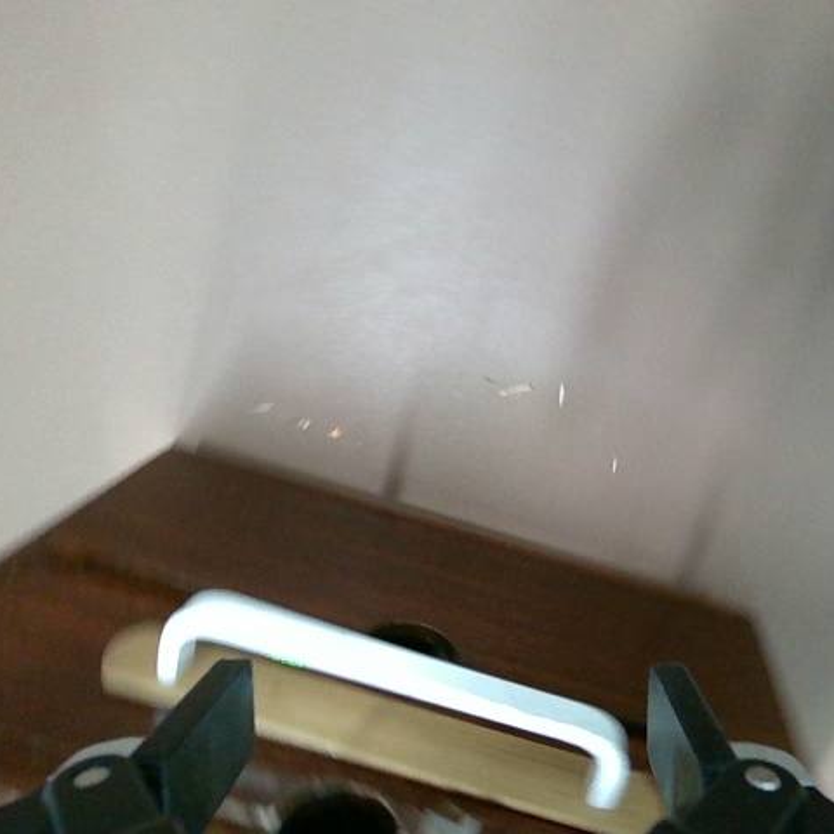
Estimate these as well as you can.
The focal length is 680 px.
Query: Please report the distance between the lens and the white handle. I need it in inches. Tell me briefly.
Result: Roughly 9 inches from the viewpoint.
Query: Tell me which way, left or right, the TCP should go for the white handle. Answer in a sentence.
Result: I'm going with left.
